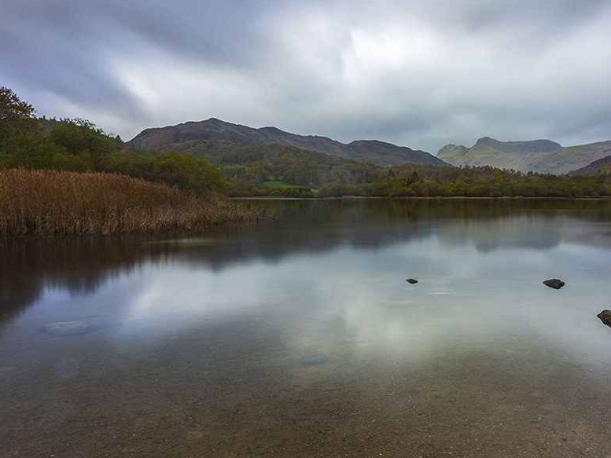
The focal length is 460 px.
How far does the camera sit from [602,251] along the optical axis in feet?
65.4

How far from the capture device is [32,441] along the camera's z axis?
608 cm

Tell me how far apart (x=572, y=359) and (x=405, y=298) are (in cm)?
568

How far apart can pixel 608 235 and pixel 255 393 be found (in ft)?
94.6

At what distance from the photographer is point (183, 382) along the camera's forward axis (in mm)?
7632

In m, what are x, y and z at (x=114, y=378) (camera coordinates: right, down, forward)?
(-2.71, 2.28, 8.05)

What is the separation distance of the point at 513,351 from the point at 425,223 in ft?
109

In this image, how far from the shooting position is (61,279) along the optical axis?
1674 cm

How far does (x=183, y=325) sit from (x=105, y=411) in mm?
4178

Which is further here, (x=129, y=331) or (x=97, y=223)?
(x=97, y=223)

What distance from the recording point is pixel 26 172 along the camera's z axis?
32.1 meters

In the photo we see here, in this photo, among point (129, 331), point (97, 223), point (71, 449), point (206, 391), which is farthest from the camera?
point (97, 223)

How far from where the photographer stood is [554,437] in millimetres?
4735

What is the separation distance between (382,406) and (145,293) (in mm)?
9827

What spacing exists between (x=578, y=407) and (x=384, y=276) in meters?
10.8

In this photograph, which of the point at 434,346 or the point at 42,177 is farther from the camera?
the point at 42,177

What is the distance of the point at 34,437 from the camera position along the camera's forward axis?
618cm

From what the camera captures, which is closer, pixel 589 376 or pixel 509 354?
pixel 589 376

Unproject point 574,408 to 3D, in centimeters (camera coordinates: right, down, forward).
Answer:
(349, 234, 537)

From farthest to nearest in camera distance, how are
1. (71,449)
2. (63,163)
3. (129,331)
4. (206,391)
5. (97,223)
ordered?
(63,163) → (97,223) → (129,331) → (206,391) → (71,449)

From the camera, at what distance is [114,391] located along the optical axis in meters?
7.47

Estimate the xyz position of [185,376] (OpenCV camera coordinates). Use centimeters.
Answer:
(-167, 229, 786)

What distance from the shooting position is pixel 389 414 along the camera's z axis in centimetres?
579
